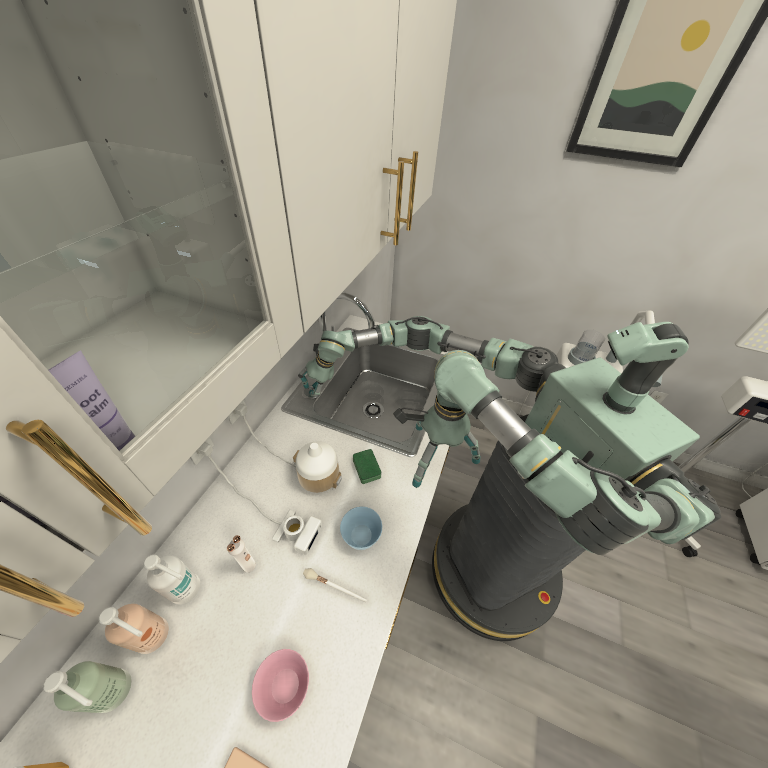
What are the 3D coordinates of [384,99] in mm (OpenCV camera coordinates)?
(1, -515, 639)

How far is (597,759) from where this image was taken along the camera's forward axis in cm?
132.0

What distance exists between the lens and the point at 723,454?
6.928ft

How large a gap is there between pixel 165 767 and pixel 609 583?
1891mm

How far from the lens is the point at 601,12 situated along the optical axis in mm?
1182

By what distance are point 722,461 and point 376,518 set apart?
240.1 cm

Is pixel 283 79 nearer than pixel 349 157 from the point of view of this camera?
Yes

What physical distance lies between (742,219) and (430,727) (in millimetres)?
2326

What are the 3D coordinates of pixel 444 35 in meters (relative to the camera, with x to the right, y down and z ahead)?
(0.142, -0.817, 0.827)

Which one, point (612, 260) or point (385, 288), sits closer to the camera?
point (612, 260)

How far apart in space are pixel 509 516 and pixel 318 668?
0.610m

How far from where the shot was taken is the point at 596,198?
1520mm

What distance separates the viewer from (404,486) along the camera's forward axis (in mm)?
1068

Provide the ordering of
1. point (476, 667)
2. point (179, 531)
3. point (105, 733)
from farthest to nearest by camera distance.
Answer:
point (476, 667) → point (179, 531) → point (105, 733)

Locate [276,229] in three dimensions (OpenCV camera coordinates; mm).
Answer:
(-141, -202, 462)

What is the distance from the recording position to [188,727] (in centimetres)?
68.9

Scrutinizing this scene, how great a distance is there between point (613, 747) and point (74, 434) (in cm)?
204.5

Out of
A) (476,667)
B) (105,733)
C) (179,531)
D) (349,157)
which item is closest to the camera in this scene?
(349,157)

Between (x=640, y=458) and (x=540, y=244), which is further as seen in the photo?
(x=540, y=244)

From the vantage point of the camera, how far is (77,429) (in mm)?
296

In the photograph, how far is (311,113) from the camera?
0.459m

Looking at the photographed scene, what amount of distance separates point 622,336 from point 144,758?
47.20 inches

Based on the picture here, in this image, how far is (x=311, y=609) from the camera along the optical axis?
32.89 inches
